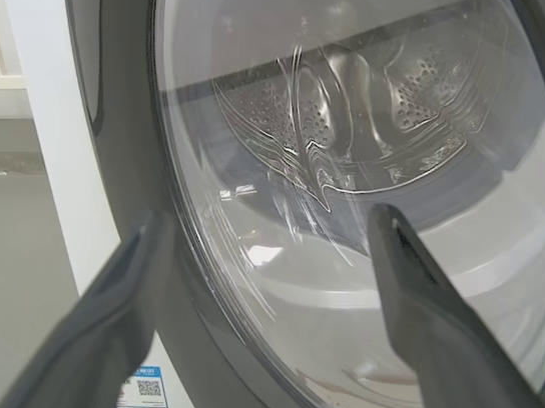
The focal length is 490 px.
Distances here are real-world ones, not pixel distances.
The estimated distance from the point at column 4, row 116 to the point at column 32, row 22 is 1.192 metres.
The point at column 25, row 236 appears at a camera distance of 1.022 metres.
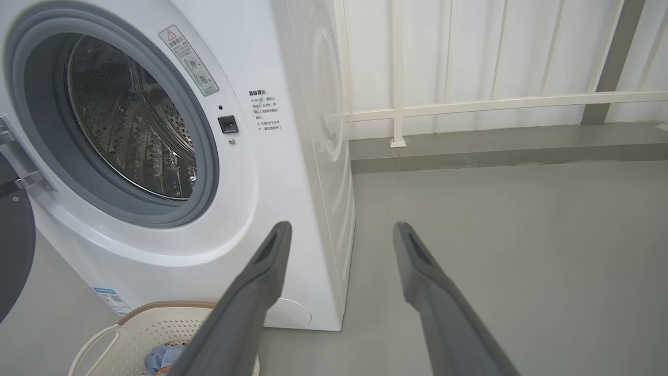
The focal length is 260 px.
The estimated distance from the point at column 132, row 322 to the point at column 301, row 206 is 0.436 metres.
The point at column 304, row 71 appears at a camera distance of 0.321 metres.
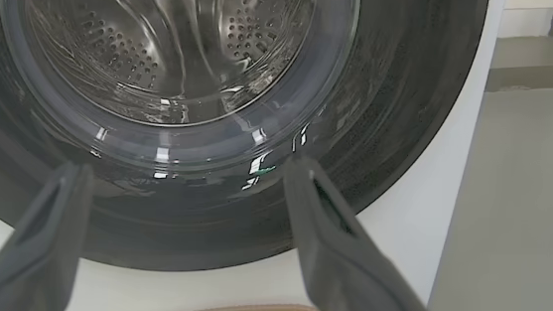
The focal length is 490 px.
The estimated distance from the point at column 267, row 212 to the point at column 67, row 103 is 0.208 metres.
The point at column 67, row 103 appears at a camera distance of 0.417 metres.
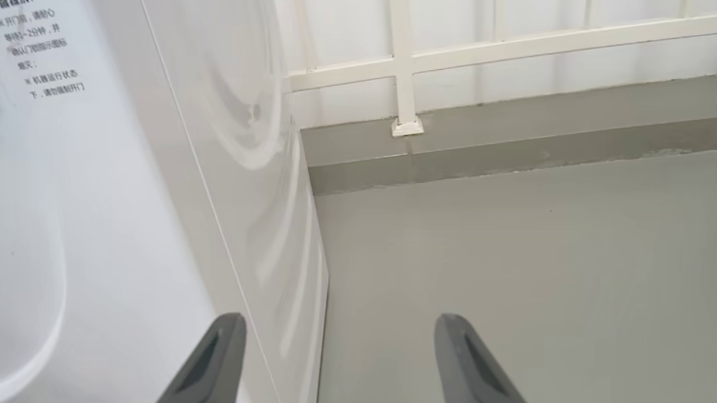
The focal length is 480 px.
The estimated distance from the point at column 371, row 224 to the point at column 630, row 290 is 0.427 metres.
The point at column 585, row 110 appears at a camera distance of 1.068 metres.
